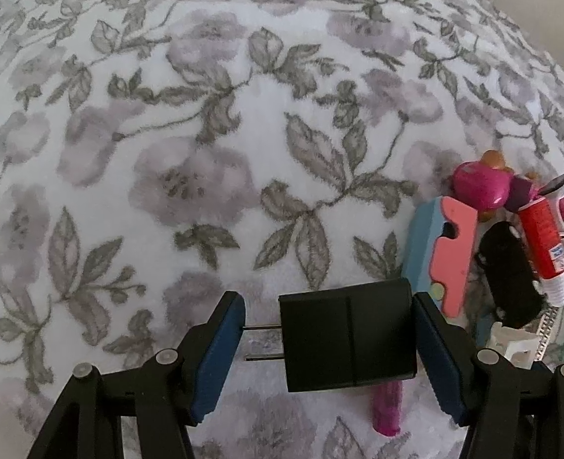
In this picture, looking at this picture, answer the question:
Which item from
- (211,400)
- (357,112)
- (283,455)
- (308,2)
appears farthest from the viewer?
(308,2)

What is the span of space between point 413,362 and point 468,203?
118 mm

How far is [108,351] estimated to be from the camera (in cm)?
14.1

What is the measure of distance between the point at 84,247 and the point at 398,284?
0.17 meters

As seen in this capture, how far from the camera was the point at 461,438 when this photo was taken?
5.67 inches

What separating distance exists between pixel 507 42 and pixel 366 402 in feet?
1.39

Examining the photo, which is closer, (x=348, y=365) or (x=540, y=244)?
(x=348, y=365)

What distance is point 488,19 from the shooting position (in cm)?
25.9

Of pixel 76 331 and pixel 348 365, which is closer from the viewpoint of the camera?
pixel 348 365

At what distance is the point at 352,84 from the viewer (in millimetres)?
196

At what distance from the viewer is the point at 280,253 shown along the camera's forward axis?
0.16 meters

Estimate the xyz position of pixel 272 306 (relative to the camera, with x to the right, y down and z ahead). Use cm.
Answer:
(-0.5, 4.0, 15.7)

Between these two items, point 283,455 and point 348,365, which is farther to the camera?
point 283,455

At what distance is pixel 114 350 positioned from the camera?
0.465ft

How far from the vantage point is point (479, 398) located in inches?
2.17

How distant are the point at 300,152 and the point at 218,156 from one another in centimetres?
5.0

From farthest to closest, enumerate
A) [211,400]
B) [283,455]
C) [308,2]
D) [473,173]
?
1. [308,2]
2. [473,173]
3. [283,455]
4. [211,400]

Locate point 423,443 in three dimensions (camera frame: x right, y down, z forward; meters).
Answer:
(0.083, 0.138, 0.143)

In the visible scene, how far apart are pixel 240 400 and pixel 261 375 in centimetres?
1.9

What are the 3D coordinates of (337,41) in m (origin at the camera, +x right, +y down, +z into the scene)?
(0.040, -0.149, 0.205)

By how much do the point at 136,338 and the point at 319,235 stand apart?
118mm

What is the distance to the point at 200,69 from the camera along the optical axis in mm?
187

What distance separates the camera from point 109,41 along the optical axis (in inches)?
7.39
